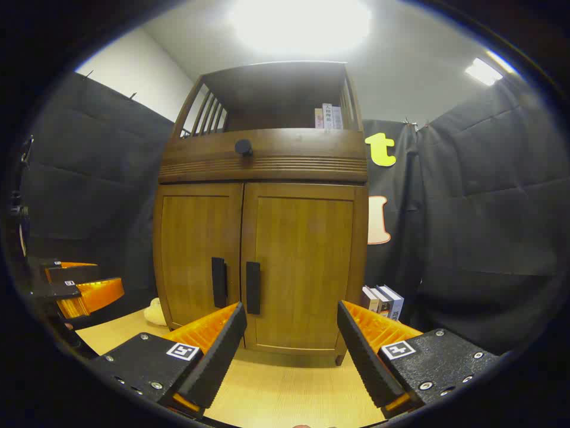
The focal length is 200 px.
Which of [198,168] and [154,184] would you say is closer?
[198,168]

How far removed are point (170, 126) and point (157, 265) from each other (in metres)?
1.41

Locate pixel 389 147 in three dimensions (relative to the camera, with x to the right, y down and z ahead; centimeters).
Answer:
(68.3, -50.3, 105.3)

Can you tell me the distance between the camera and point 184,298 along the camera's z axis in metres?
0.42

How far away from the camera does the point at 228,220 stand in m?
0.42

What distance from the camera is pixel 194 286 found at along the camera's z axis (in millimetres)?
417

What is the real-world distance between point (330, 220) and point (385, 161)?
0.93 metres

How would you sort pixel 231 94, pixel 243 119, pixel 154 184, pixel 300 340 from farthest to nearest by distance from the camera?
pixel 154 184 > pixel 243 119 > pixel 231 94 > pixel 300 340

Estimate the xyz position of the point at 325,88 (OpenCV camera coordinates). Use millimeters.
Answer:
(161, -597, 623)

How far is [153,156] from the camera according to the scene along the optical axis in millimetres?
1105

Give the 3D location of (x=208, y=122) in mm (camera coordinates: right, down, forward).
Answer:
(-360, -485, 747)

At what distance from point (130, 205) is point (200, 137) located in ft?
3.08

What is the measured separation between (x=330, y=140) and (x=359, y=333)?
0.43 meters

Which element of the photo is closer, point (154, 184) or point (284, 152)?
point (284, 152)

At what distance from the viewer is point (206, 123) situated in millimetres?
746

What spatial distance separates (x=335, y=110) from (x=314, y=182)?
0.48 metres

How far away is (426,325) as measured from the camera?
598 mm

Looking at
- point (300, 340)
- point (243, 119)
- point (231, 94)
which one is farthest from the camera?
point (243, 119)

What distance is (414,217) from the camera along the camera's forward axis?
0.88 m

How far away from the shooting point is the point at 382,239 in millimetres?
950

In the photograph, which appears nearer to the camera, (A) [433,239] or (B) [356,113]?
(B) [356,113]

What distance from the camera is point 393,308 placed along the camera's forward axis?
0.41m

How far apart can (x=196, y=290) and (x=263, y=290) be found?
18.3 cm
